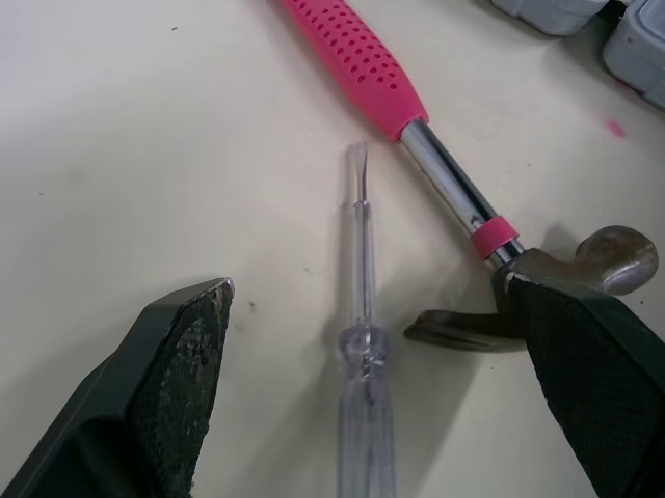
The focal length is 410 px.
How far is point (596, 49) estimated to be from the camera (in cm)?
17.5

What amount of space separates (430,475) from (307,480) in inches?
1.11

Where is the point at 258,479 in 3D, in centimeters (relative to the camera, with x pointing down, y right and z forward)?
(4.9, -1.7, 8.8)

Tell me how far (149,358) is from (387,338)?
58 millimetres

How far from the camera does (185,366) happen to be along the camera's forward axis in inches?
2.79

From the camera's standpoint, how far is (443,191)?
12.1 centimetres

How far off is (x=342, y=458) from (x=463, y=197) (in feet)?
0.248

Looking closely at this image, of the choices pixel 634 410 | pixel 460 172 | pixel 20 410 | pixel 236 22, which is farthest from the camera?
pixel 236 22

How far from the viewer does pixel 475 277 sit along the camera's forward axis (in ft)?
0.384

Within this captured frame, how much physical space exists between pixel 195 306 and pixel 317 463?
4.5cm

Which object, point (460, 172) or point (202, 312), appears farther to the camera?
point (460, 172)

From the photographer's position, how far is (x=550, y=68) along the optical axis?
6.50 inches

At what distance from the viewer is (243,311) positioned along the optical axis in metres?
0.104

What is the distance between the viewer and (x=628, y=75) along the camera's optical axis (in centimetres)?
16.2

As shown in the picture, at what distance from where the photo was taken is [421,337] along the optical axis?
102 mm

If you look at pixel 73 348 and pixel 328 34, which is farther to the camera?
pixel 328 34

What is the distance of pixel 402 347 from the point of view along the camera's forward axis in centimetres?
10.6

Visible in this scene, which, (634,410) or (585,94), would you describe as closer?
(634,410)

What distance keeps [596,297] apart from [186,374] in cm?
7.5

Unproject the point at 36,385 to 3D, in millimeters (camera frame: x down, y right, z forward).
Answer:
(29, -66, 90)

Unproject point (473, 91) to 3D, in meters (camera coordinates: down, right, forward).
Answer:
(-0.060, 0.052, 0.152)

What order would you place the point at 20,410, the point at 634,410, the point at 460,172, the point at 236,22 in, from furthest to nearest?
the point at 236,22
the point at 460,172
the point at 20,410
the point at 634,410
